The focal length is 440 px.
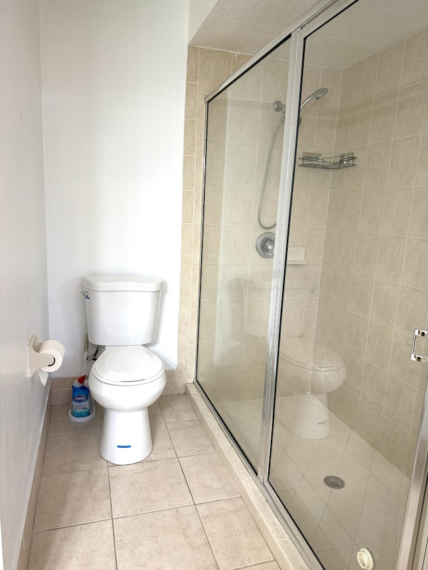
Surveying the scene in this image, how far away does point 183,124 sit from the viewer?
2549 millimetres

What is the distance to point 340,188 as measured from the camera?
1.45 m

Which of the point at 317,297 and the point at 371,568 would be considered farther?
the point at 317,297

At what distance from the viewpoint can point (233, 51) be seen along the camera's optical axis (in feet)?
8.30

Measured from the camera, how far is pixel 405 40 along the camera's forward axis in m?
1.21

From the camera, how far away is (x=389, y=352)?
132 cm

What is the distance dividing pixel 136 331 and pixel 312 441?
48.0 inches

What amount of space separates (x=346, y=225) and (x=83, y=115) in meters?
1.65

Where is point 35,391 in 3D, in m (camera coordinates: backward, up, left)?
(-1.88, -0.46, 0.77)

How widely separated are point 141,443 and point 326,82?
5.75ft

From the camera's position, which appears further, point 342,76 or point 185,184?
point 185,184

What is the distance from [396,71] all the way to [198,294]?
174 cm

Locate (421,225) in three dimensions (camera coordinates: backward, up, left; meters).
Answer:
(-1.26, 0.17, -0.60)

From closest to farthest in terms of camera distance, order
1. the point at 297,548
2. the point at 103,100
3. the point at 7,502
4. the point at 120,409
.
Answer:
the point at 7,502
the point at 297,548
the point at 120,409
the point at 103,100

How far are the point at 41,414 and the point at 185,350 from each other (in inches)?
38.6

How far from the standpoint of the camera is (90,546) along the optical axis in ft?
5.22

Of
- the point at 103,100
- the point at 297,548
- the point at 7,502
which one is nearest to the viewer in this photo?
the point at 7,502

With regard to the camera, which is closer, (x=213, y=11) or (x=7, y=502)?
(x=7, y=502)

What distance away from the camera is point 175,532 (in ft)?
5.50

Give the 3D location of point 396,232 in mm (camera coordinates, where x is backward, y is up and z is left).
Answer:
(-1320, 160, -552)

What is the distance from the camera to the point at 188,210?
2639mm

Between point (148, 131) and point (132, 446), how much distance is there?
1.71m

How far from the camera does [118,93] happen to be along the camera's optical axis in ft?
7.92
